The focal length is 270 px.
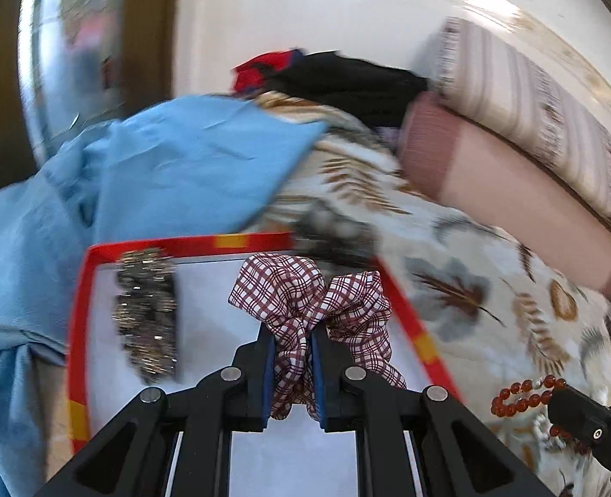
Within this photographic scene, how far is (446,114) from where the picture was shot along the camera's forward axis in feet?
1.454

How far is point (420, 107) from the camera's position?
485 millimetres

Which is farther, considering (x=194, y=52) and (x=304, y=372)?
(x=194, y=52)

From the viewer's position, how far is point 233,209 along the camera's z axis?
0.939ft

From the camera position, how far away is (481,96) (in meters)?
0.343

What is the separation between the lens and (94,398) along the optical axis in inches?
4.41

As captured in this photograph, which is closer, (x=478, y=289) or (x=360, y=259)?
(x=360, y=259)

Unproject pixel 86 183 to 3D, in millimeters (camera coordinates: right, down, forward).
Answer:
(-252, -78, 222)

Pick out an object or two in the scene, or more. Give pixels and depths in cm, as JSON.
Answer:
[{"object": "grey scrunchie", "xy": [338, 234], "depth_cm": 22.1}, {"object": "blue cloth", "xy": [144, 171], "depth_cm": 28.4}, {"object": "glittery hair clip", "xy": [147, 309], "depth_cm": 13.1}, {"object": "red-and-white plaid scrunchie", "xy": [317, 297], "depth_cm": 11.4}]

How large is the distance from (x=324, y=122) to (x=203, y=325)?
1.466ft

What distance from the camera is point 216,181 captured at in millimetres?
323

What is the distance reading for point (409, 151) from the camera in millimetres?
503

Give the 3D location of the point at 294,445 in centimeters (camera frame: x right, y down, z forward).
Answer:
(-0.6, 12.6, 13.6)

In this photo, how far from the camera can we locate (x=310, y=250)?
21.7cm

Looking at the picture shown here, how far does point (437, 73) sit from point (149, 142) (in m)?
0.520

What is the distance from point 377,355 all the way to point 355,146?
1.448 feet

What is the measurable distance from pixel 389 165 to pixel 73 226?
511 mm

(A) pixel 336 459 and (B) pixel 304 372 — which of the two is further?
(A) pixel 336 459
